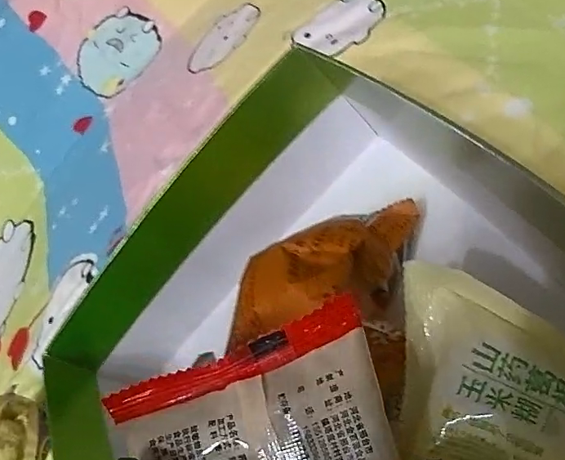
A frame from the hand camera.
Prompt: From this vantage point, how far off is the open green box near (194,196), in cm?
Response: The camera is 22.7 cm from the open green box near (194,196).

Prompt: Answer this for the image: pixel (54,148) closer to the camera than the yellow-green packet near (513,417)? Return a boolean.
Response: false

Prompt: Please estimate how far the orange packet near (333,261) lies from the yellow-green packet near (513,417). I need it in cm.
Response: Looks like 8.0 cm.

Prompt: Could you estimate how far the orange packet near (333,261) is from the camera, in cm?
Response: Close to 17.0 cm.

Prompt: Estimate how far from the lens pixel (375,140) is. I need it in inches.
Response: About 9.7 in from the camera.

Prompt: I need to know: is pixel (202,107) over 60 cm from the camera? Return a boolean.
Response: false

